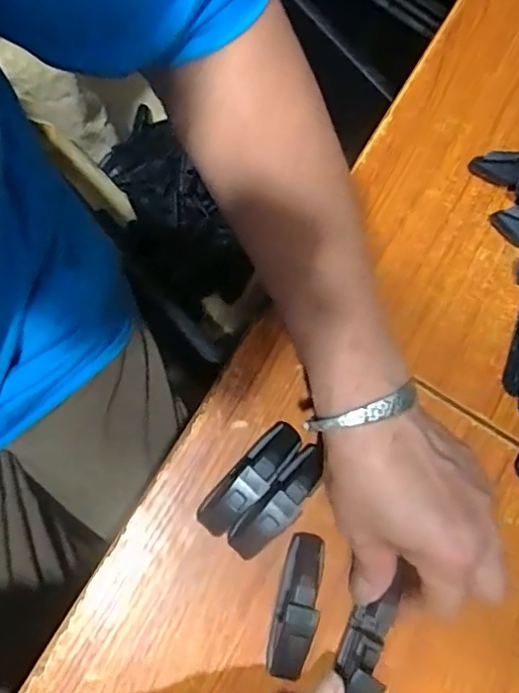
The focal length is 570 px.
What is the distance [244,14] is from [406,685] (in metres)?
0.371

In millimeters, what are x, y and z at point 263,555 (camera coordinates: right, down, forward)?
(1, 122, 339)

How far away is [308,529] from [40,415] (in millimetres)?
214

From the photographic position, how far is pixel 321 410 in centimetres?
29.1

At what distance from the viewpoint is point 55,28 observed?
0.816 ft

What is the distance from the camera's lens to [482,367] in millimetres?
382

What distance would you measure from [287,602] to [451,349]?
18.6 cm

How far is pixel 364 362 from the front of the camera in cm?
28.7

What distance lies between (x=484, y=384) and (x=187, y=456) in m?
0.197

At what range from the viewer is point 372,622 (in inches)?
13.19

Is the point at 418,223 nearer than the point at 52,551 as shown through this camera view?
Yes

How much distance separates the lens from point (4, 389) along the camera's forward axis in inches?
15.58

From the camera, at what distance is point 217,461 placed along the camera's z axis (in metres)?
0.345

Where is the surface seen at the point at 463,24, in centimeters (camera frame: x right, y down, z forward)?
(15.3, -24.4, 43.2)

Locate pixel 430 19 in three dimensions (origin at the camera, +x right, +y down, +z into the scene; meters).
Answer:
(0.241, -0.466, 0.811)

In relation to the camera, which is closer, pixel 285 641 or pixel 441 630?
pixel 285 641

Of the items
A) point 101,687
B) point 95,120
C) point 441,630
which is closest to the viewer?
point 101,687

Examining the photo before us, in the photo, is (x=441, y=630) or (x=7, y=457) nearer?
(x=441, y=630)

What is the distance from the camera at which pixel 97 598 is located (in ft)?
1.063

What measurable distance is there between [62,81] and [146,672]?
30.24 inches

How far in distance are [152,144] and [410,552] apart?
0.817 meters

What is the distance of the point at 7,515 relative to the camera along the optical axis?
18.42 inches

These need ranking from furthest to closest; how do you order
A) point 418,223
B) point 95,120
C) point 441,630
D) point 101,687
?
point 95,120
point 418,223
point 441,630
point 101,687
